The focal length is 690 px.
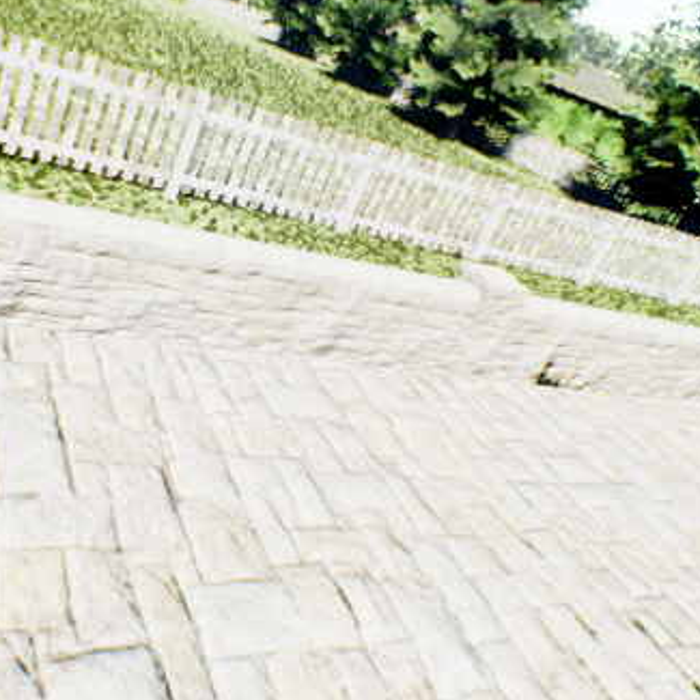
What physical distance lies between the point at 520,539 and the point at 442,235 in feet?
20.2

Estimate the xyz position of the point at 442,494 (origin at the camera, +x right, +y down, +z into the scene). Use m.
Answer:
(0.55, 0.90, 4.83)

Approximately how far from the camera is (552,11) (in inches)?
857

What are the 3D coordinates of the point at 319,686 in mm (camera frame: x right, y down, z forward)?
(-165, 1388, 3141)

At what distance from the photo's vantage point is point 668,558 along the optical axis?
5423mm

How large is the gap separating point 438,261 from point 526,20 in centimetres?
1641

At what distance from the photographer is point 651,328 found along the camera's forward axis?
7669 millimetres

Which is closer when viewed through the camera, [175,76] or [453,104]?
[175,76]

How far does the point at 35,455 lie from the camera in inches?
134

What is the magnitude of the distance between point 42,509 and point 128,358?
1.51 meters

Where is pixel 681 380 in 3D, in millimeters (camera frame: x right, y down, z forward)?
(3525, 243, 8447)

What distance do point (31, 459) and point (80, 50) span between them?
1309 centimetres

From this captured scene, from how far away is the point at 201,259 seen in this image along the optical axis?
4.60m

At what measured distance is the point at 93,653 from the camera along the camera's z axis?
8.97 ft

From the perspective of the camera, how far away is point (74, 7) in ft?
62.3

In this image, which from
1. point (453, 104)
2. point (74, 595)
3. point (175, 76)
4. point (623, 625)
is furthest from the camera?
point (453, 104)

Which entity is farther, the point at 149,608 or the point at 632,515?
the point at 632,515

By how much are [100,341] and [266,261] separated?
129cm

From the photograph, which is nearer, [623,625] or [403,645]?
[403,645]

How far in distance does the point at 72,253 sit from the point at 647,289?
1130cm

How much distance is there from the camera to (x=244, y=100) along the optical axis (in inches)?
609

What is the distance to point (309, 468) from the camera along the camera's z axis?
14.4ft

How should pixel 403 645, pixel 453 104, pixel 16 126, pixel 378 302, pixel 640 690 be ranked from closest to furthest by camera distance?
pixel 403 645, pixel 640 690, pixel 378 302, pixel 16 126, pixel 453 104
